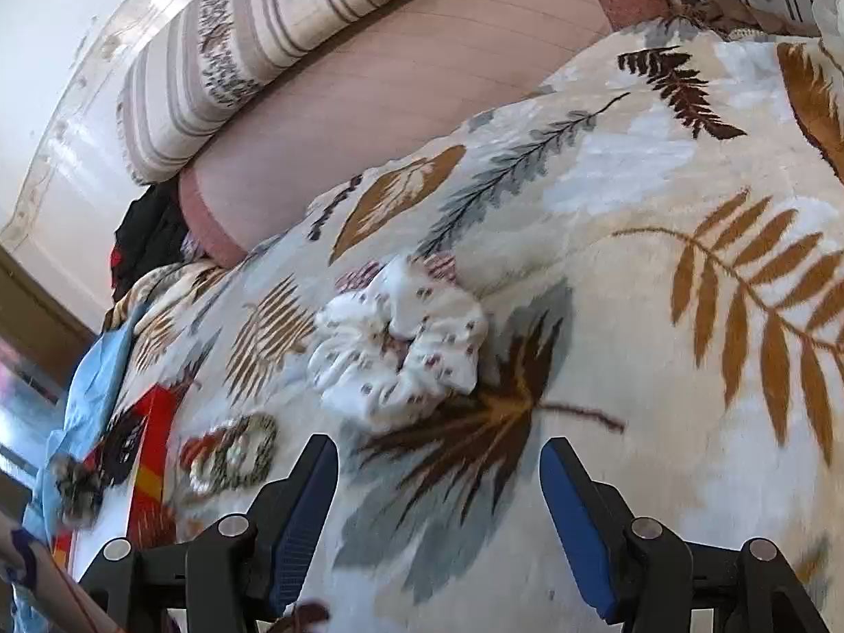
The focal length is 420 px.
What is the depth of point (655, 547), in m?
0.065
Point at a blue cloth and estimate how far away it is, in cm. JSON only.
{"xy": [96, 381], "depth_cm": 63.7}
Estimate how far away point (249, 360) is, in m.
0.355
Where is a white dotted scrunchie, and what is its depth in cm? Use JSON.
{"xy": [362, 373], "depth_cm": 19.4}
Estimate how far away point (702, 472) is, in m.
0.119
